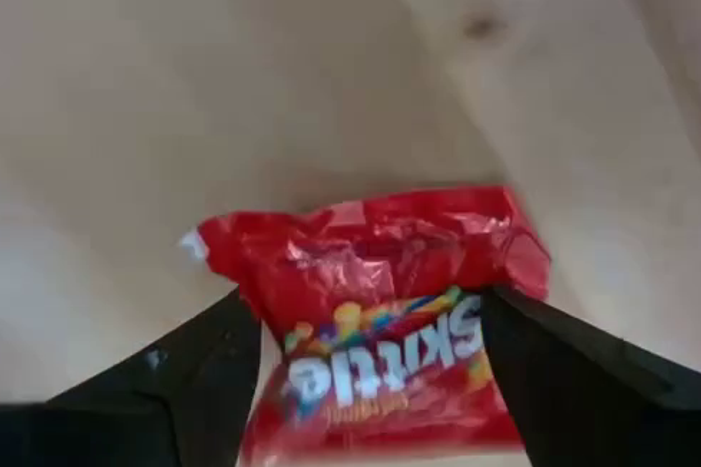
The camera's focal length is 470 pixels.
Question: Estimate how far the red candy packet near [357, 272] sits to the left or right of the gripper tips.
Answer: left: 0.7 cm

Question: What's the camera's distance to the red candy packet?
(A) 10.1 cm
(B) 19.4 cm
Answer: A

